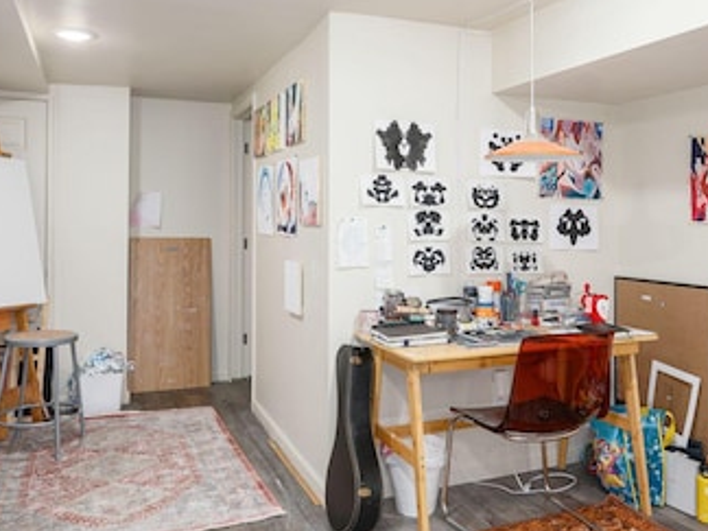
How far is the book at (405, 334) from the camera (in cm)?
294.5
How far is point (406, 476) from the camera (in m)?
3.084
